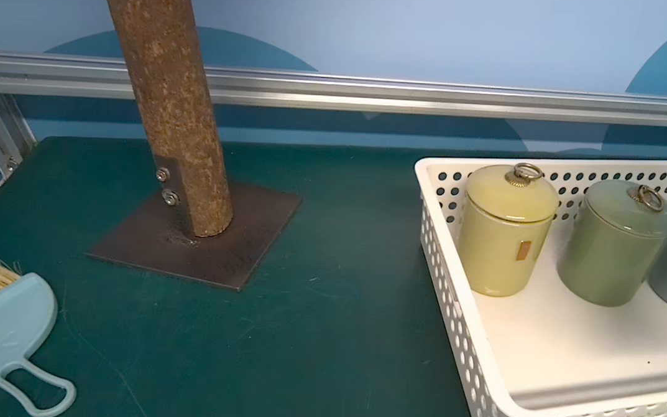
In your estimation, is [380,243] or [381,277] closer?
[381,277]

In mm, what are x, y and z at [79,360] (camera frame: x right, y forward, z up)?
(-171, 326, -101)

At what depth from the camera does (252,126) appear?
583mm

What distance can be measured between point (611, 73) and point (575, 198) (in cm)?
24.9

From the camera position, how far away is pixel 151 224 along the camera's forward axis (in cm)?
43.6

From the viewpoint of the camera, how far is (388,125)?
57.4 centimetres

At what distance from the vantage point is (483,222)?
1.053ft

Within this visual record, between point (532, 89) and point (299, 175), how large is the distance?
31.3cm

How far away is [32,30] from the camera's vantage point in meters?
0.53

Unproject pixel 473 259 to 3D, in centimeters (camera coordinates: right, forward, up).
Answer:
(12.0, 34.0, -4.1)

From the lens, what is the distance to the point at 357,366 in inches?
11.95

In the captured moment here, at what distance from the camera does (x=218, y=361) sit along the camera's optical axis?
316 mm

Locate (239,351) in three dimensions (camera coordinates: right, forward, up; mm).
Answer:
(-67, 322, -101)

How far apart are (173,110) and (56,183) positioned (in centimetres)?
21.3

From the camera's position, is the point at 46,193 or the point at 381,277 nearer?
the point at 381,277

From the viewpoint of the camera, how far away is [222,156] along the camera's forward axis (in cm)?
40.0

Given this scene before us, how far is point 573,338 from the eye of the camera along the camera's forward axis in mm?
306

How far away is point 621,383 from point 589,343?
3.8 cm

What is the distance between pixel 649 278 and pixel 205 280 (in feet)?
1.34

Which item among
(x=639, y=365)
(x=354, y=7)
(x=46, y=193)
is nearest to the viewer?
(x=639, y=365)

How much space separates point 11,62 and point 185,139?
25.1 centimetres

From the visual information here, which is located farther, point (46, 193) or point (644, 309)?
point (46, 193)

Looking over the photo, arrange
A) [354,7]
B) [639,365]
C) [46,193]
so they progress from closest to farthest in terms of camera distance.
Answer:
[639,365] < [46,193] < [354,7]
